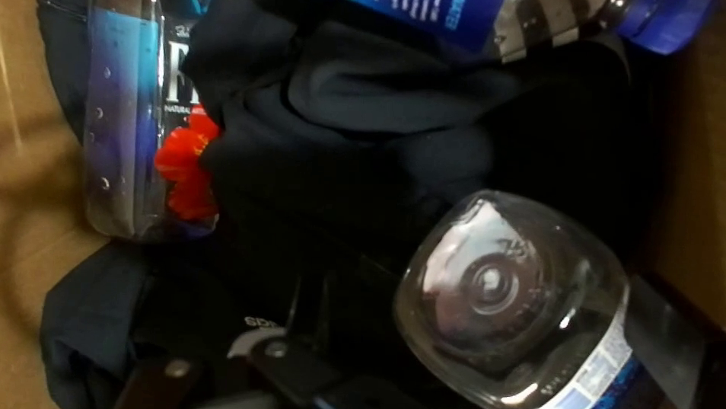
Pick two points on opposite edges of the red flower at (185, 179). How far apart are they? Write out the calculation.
Actual span ~ 4.9 cm
Edges: (185, 219), (187, 127)
Span in the image = sqrt((187 - 185)**2 + (219 - 127)**2) = 92 px
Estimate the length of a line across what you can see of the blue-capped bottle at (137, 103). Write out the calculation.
Actual span ~ 5.9 cm
Edges: (86, 103), (199, 103)
Span in the image = 199 - 86 = 113 px
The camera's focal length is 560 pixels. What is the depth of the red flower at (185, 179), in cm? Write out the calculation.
Depth = focal length * actual span / span in the image = 560 * 4.9 / 92 = 29.8 cm
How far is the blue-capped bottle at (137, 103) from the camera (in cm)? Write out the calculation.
Depth = focal length * actual span / span in the image = 560 * 5.9 / 113 = 29.2 cm
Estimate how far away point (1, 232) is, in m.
0.275
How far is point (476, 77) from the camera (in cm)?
21.5
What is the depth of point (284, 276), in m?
0.270
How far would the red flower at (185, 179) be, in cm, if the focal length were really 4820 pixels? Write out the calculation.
Depth = focal length * actual span / span in the image = 4820 * 4.9 / 92 = 256.7 cm
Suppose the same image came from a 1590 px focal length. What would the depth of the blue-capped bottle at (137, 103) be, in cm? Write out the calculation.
Depth = focal length * actual span / span in the image = 1590 * 5.9 / 113 = 83.0 cm
